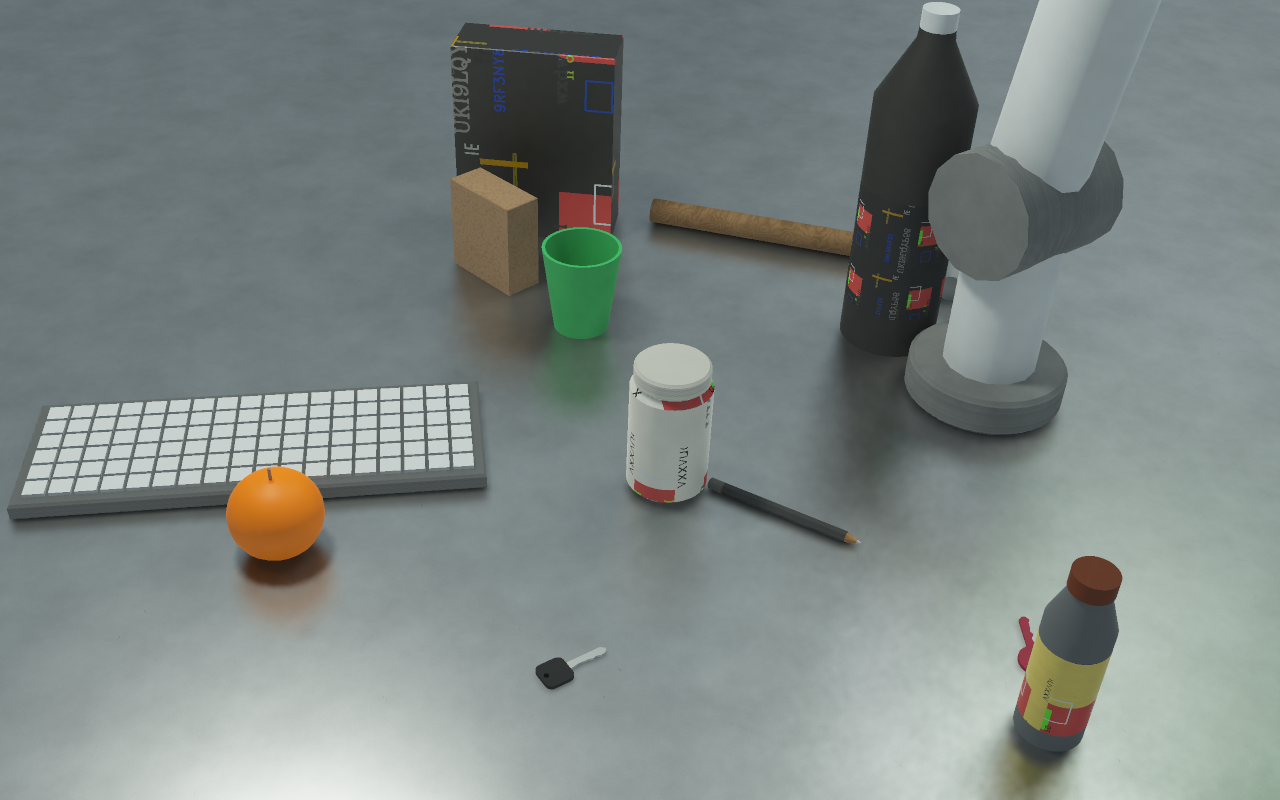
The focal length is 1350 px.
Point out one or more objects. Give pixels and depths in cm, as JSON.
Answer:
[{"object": "cup", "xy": [581, 285], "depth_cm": 120.2}, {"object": "jar", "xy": [669, 422], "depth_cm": 100.9}]

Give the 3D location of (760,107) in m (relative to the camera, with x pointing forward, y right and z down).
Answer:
(1.677, 0.149, -0.363)

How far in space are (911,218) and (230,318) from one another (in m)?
0.624

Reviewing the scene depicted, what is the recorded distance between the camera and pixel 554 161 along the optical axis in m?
1.344

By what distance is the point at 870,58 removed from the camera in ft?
5.964

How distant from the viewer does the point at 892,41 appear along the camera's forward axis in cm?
187.0

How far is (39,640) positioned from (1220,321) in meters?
1.074

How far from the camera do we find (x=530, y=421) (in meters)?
1.142

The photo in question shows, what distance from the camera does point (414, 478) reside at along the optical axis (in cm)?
105.5

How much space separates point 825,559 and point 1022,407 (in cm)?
24.1

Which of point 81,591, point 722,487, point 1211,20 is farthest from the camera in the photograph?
point 1211,20

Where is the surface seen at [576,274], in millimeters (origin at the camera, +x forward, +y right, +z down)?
(1194, -56, -111)

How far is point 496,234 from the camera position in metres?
1.274

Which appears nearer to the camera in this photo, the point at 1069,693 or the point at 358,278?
the point at 1069,693

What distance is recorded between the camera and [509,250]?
127.2 cm

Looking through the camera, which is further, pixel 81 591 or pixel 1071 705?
pixel 81 591

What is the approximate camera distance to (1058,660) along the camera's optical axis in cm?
83.5

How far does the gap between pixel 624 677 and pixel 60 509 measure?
1.482ft
